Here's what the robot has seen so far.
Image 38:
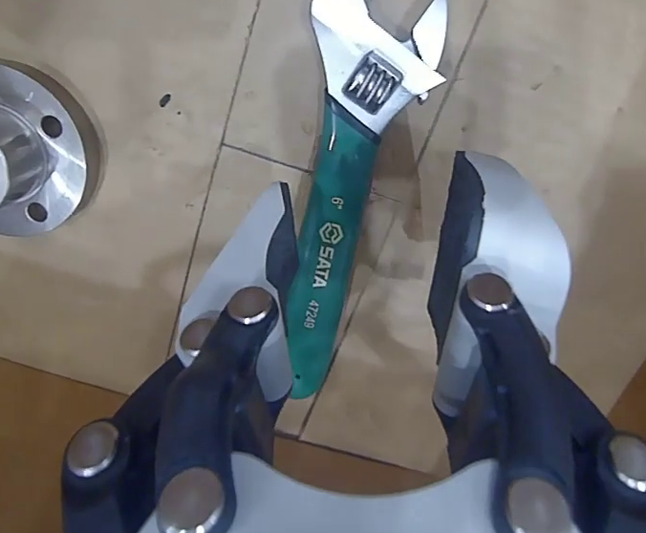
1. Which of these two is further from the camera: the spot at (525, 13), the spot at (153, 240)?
the spot at (153, 240)
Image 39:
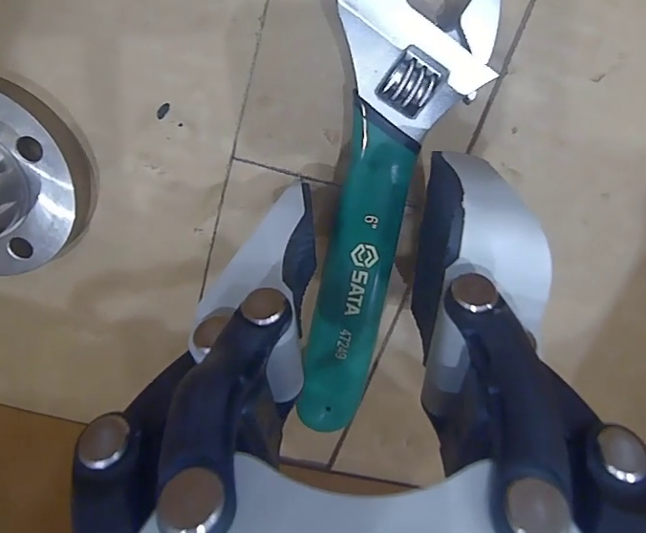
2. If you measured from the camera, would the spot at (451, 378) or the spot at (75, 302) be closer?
the spot at (451, 378)
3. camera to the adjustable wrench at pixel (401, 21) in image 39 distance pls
98 millimeters
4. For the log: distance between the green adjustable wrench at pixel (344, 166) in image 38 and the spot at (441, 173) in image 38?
32 millimeters
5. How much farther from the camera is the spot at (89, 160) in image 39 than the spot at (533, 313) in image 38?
33 millimeters
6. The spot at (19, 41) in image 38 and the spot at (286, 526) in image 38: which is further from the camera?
the spot at (19, 41) in image 38
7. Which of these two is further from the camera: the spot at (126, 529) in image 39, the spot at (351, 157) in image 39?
the spot at (351, 157) in image 39
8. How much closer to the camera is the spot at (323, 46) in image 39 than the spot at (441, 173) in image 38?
34 millimeters
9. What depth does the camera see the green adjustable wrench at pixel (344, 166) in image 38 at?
136 millimeters
